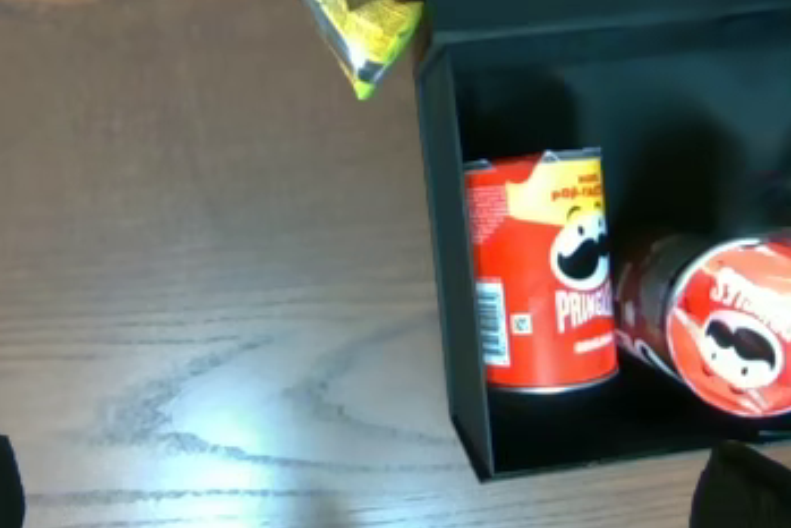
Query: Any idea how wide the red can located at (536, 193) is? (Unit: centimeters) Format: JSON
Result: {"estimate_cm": 5.8}
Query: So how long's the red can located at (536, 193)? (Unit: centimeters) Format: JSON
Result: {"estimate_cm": 9.9}
